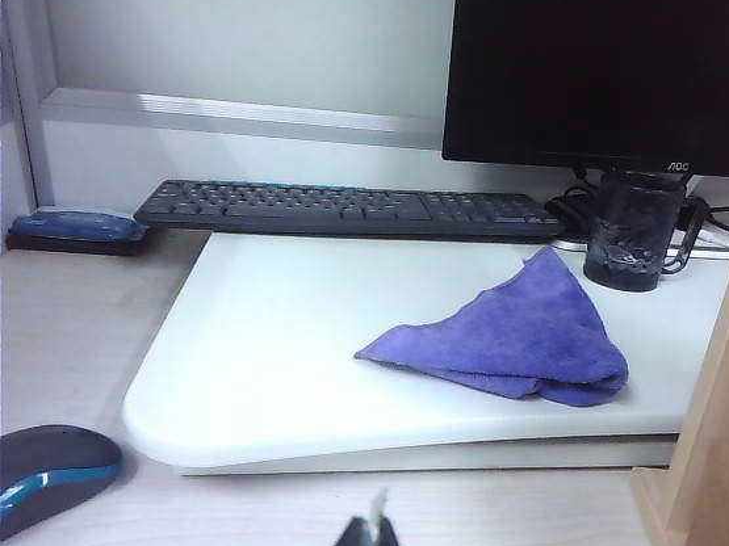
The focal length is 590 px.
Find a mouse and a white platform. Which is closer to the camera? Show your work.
Mouse: pixel (54, 465), depth ≈ 31.8 cm
White platform: pixel (250, 383), depth ≈ 36.5 cm
Depths: 31.8 < 36.5
Closer: mouse
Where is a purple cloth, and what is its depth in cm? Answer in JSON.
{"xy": [530, 336], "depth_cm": 38.1}
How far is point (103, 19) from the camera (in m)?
0.646
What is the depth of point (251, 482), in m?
0.362
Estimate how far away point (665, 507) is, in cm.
35.3
